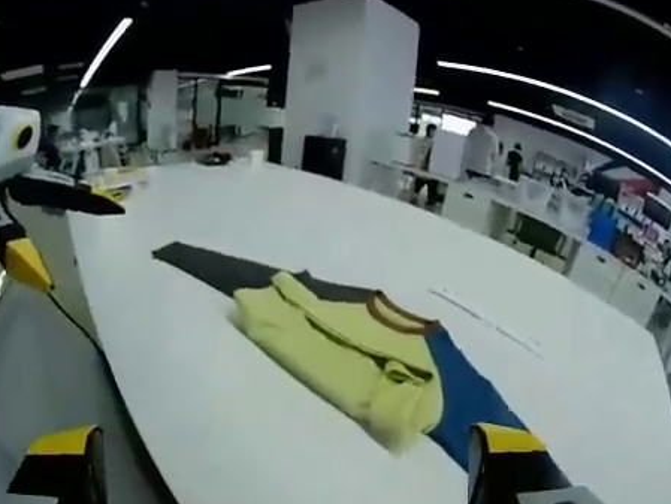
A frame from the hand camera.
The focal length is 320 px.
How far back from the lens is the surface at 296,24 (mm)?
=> Approx. 2981 mm.
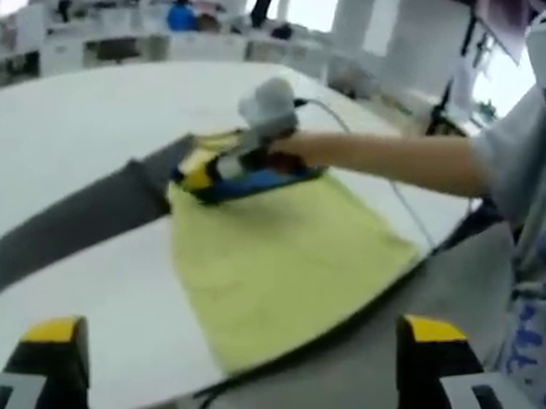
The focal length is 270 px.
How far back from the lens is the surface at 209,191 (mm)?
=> Approx. 416 mm.
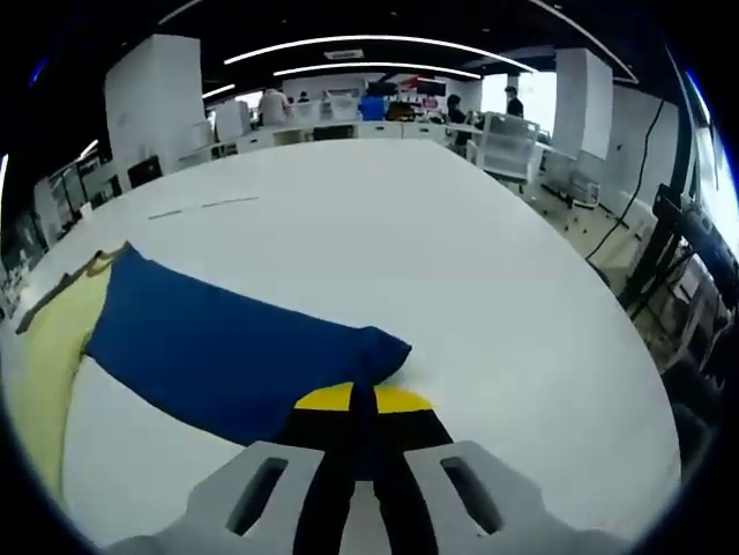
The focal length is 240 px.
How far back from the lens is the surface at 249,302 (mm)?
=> Approx. 167 mm.
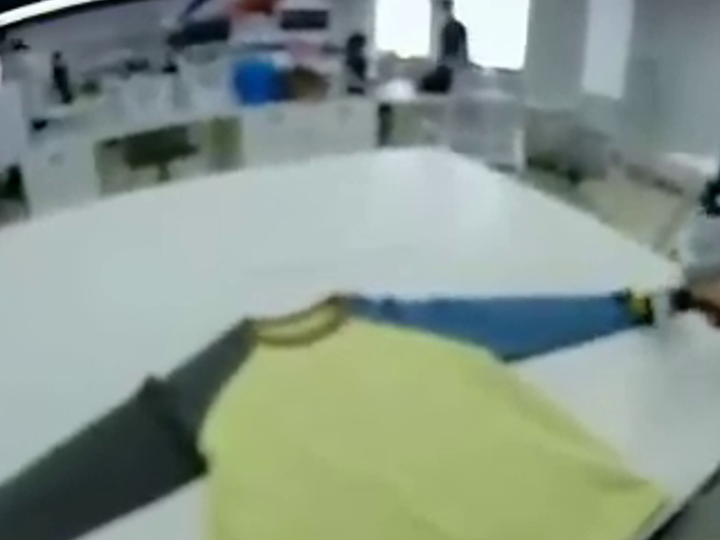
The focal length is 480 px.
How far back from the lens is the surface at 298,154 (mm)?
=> Approx. 2603 mm.
